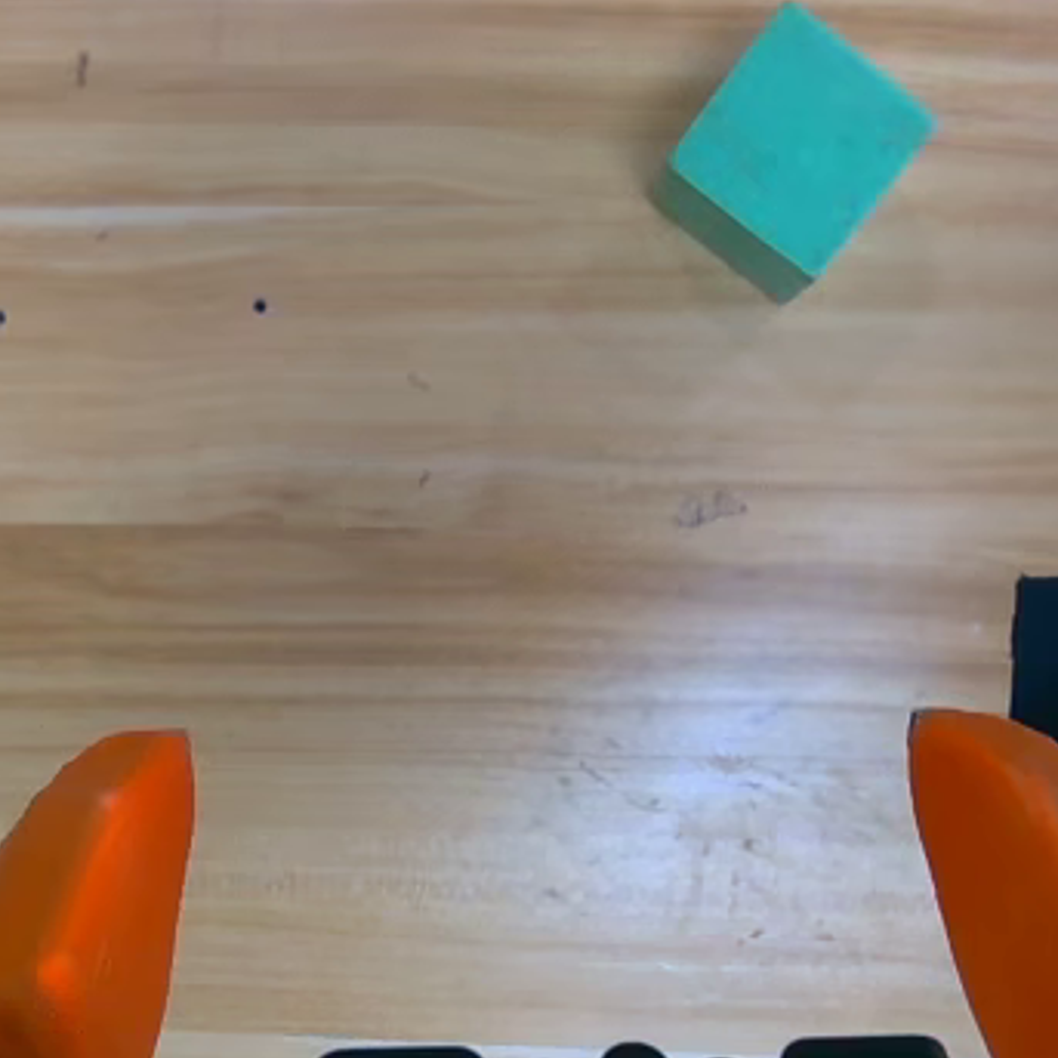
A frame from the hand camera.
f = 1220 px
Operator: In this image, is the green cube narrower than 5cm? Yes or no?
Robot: yes
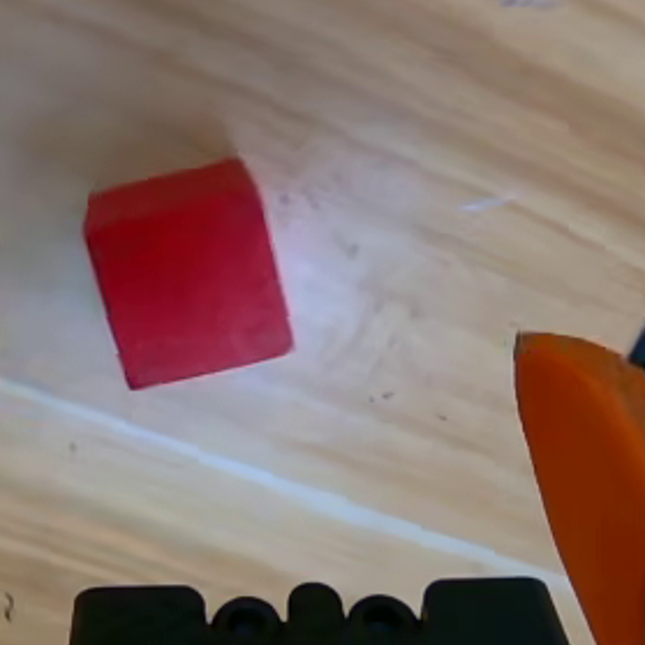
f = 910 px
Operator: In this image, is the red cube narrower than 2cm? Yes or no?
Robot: no
